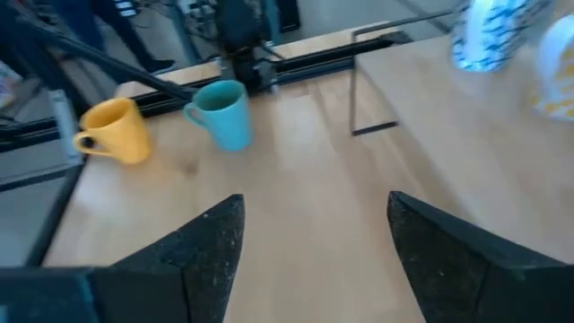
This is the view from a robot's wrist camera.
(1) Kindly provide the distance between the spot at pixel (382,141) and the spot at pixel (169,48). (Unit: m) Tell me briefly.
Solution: Around 2.649m.
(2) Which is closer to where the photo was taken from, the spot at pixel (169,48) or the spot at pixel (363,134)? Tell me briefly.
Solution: It's the spot at pixel (363,134).
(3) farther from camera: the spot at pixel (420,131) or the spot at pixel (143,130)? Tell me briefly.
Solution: the spot at pixel (143,130)
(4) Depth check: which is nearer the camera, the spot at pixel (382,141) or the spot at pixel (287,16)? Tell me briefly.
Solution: Looks like the spot at pixel (382,141).
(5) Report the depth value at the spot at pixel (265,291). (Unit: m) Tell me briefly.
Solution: About 0.349m from the camera.
